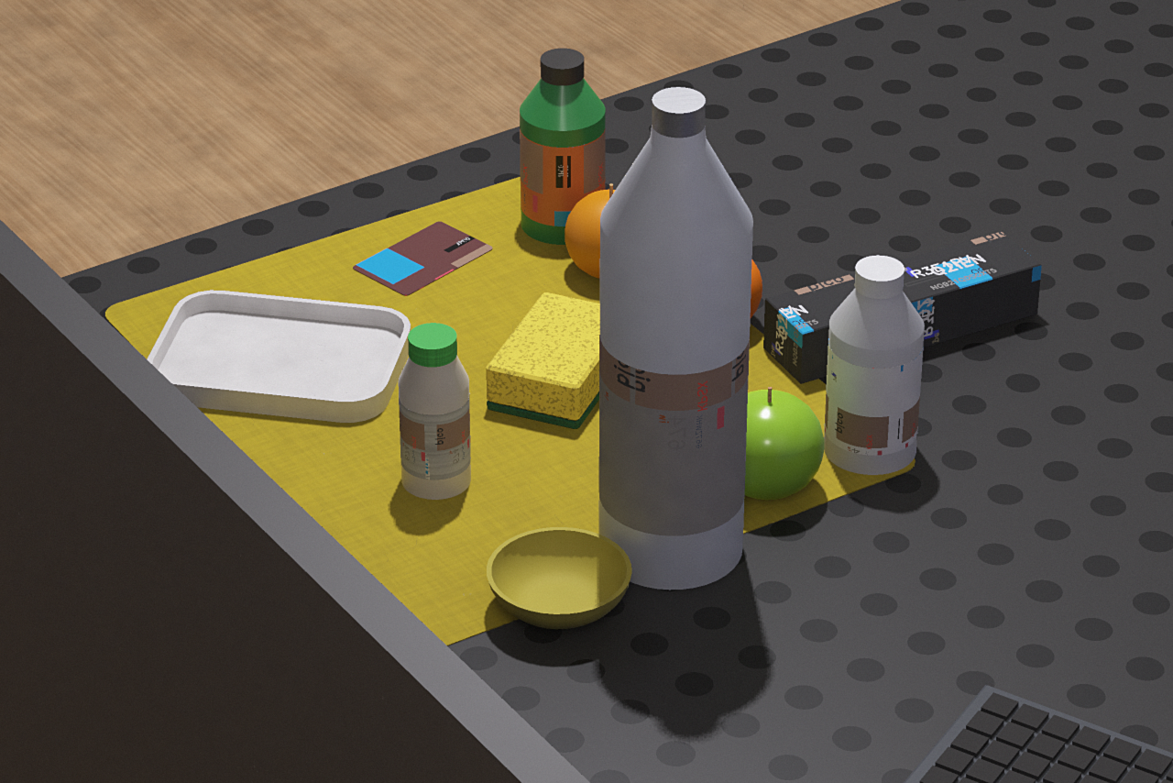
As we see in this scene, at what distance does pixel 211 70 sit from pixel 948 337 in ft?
6.070

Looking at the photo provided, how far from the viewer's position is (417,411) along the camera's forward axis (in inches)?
84.80

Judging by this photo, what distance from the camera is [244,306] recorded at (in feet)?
7.744

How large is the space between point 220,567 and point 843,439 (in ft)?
2.779

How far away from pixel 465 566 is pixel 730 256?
10.86 inches

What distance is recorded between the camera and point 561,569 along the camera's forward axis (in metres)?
2.117

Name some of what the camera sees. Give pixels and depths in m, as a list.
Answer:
- tray (283,355): 2.319 m
- sponge (549,364): 2.254 m

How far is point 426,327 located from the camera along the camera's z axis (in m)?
2.155

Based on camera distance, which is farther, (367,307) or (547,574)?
(367,307)

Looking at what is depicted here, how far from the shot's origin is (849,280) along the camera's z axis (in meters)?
2.328

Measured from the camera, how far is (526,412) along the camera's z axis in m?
2.260

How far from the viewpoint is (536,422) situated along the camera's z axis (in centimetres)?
226.0

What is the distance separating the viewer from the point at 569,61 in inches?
94.09

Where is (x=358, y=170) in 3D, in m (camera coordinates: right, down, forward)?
(-0.249, -0.241, 3.839)

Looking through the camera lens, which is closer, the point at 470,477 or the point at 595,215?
the point at 470,477

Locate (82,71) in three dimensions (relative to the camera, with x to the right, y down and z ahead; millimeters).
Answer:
(-579, -366, 4026)

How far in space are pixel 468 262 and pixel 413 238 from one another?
5.0 cm
